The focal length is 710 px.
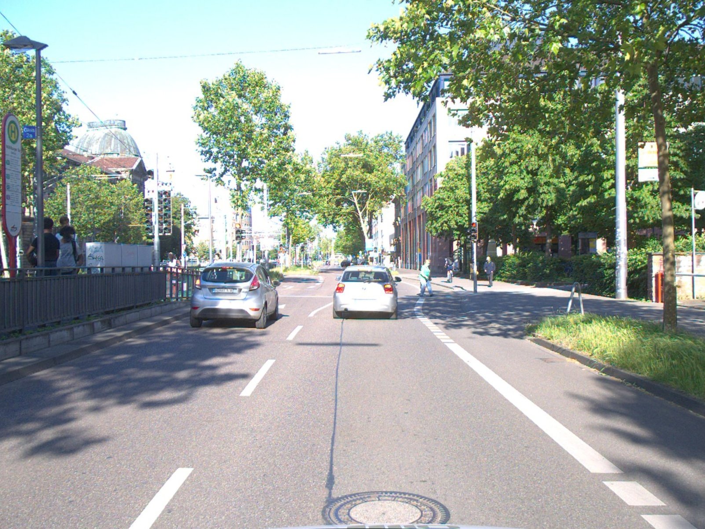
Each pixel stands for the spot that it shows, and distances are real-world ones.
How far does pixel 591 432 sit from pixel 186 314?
45.0 ft

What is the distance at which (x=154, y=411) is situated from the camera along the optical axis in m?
7.26

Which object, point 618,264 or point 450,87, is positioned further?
point 618,264

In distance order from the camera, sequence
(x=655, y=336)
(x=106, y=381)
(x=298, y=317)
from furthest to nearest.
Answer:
(x=298, y=317) > (x=655, y=336) > (x=106, y=381)

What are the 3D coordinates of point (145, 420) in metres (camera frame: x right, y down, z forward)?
(-1.97, 1.41, 6.82)

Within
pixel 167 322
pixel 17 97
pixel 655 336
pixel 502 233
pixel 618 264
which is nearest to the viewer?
pixel 655 336

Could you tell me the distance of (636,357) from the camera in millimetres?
9738

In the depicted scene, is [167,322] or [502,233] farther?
[502,233]

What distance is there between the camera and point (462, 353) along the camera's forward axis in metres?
12.2

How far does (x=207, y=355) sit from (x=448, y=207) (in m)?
45.4

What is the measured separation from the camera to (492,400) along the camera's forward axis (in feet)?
26.3

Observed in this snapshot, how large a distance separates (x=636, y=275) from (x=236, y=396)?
2151 cm

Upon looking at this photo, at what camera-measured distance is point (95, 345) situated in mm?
11834

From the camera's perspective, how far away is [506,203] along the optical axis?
41.9 m

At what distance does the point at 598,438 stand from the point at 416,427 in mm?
1634

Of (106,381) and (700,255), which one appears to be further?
(700,255)

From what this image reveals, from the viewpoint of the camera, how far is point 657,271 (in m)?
23.4

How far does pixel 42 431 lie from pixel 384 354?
646 cm

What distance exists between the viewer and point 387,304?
18.7 meters

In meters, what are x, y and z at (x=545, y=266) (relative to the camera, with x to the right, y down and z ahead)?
(10.64, 0.07, 39.00)

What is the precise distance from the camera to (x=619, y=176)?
2578 cm

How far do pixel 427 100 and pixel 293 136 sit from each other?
89.3ft

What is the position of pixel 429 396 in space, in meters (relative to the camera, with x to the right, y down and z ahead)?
(0.89, 1.45, 8.18)
